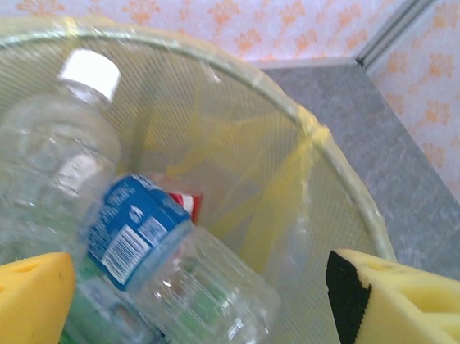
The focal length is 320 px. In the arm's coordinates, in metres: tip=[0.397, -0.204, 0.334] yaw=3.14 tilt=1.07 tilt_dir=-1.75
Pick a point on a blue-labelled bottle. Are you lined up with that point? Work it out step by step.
Blue-labelled bottle: pixel (140, 237)
Spot straight below the gripper: (143, 312)
Error right in the image ≈ -0.008 m
Error up in the image ≈ 0.035 m
Image right, in the arm's axes = (cos(yaw), sin(yaw)) = (cos(3.14), sin(3.14)) = (-1.000, 0.002)
Image up, in the arm's axes = (-sin(yaw), cos(yaw)) = (-0.002, -1.000)
Move = error right × image right + error up × image up = -0.008 × (-1.000, 0.002) + 0.035 × (-0.002, -1.000) = (0.008, -0.035) m
New position = tip + move = (0.397, -0.204) + (0.008, -0.035) = (0.405, -0.239) m
Length of the move = √(0.008² + (-0.035)²) = 0.036 m
Lined up (within 0.02 m)? 0.036 ≥ 0.02, so no
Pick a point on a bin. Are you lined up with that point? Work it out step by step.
Bin: pixel (181, 43)
Spot straight below the gripper: (143, 312)
Error right in the image ≈ 0.000 m
Error up in the image ≈ 0.136 m
Image right, in the arm's axes = (cos(yaw), sin(yaw)) = (cos(3.14), sin(3.14)) = (-1.000, 0.002)
Image up, in the arm's axes = (-sin(yaw), cos(yaw)) = (-0.002, -1.000)
Move = error right × image right + error up × image up = 0.000 × (-1.000, 0.002) + 0.136 × (-0.002, -1.000) = (0.000, -0.136) m
New position = tip + move = (0.397, -0.204) + (0.000, -0.136) = (0.397, -0.340) m
Length of the move = √(0.000² + (-0.136)²) = 0.136 m
Lined up (within 0.02 m)? 0.136 ≥ 0.02, so no
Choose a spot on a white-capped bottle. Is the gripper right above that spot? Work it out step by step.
White-capped bottle: pixel (50, 156)
Spot straight below the gripper: (143, 312)
Error right in the image ≈ -0.057 m
Error up in the image ≈ 0.057 m
Image right, in the arm's axes = (cos(yaw), sin(yaw)) = (cos(3.14), sin(3.14)) = (-1.000, 0.002)
Image up, in the arm's axes = (-sin(yaw), cos(yaw)) = (-0.002, -1.000)
Move = error right × image right + error up × image up = -0.057 × (-1.000, 0.002) + 0.057 × (-0.002, -1.000) = (0.057, -0.057) m
New position = tip + move = (0.397, -0.204) + (0.057, -0.057) = (0.454, -0.261) m
Length of the move = √(0.057² + (-0.057)²) = 0.081 m
Lined up (within 0.02 m)? 0.081 ≥ 0.02, so no
